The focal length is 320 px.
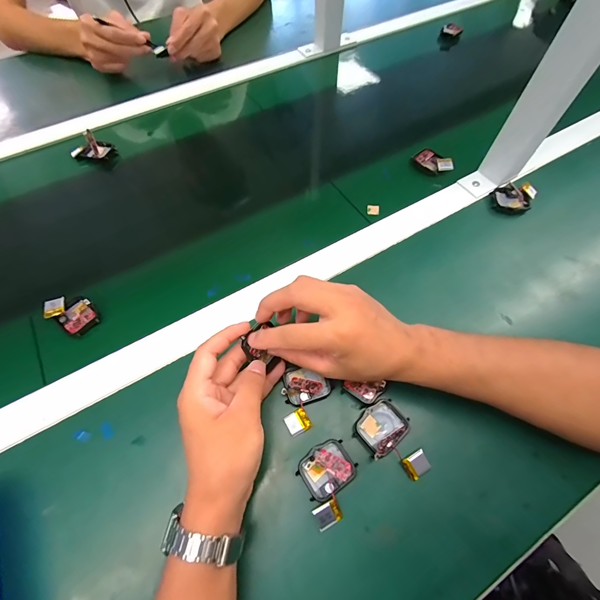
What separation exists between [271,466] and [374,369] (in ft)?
0.423

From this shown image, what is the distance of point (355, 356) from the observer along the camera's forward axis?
0.244m

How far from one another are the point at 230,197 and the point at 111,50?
1.642 feet

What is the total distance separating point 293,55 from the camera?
600mm

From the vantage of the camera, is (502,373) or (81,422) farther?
(81,422)

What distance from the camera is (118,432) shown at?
0.294 m

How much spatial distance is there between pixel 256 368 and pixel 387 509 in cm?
16.2

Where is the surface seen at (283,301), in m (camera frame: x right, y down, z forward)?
(-0.013, 0.001, 0.254)

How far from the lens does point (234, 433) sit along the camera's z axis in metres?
0.227

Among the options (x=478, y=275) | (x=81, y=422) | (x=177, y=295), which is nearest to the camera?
(x=81, y=422)

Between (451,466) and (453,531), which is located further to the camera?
(451,466)

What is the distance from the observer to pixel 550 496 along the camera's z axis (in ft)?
0.890

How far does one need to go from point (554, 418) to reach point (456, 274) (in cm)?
17.4

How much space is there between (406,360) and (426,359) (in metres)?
0.019

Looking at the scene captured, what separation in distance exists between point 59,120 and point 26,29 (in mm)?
234

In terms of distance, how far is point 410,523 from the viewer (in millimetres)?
259

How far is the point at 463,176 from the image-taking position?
45.8 centimetres

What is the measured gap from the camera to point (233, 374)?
28.3cm

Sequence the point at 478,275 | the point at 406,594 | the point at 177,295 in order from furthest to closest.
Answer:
the point at 177,295, the point at 478,275, the point at 406,594

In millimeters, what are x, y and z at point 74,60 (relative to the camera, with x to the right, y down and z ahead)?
(-425, -453, 595)

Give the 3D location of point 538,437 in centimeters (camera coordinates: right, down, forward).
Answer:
(21.8, 12.6, 28.8)

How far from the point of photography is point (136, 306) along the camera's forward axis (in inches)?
31.49

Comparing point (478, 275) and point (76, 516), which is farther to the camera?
point (478, 275)
